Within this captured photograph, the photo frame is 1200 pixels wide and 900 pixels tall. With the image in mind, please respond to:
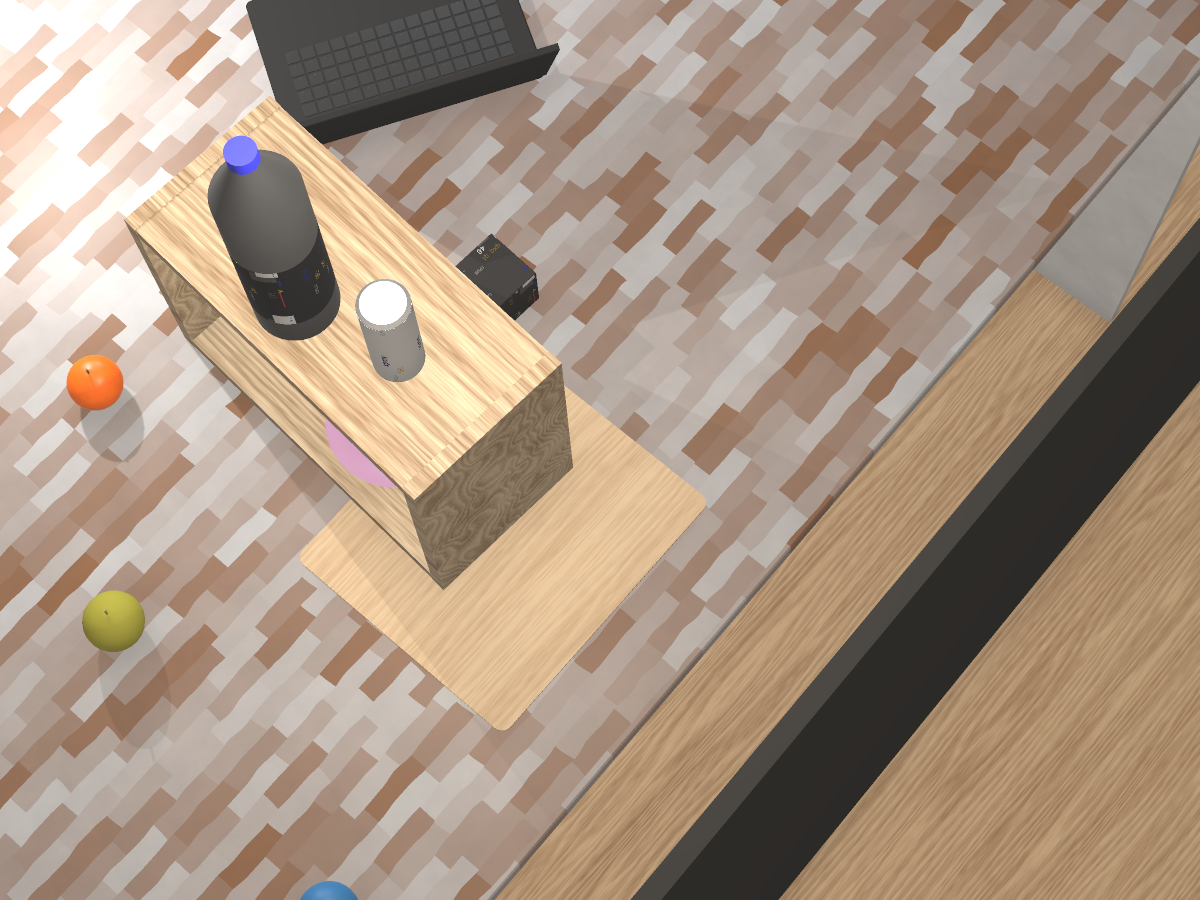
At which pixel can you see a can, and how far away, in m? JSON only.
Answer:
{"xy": [390, 330], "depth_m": 1.990}

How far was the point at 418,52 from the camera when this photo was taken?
257.5cm

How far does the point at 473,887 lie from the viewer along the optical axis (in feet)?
7.327

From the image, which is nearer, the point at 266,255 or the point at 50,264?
the point at 266,255

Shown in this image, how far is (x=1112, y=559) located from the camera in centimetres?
329.5

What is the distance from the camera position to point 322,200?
218.3cm

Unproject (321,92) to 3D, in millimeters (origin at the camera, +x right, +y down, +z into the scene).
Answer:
(-334, -428, 2559)

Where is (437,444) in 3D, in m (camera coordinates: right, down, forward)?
(-0.159, -0.005, 2.086)

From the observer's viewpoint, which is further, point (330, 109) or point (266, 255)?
point (330, 109)

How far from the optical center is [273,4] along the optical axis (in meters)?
2.605

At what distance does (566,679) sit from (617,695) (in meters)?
0.058

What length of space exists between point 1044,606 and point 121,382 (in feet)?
5.010

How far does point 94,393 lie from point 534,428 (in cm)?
53.7

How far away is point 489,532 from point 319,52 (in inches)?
26.01

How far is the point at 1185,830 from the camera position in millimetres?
3145

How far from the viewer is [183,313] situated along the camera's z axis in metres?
2.378

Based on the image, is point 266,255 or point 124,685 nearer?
point 266,255

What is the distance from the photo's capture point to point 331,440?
2376mm
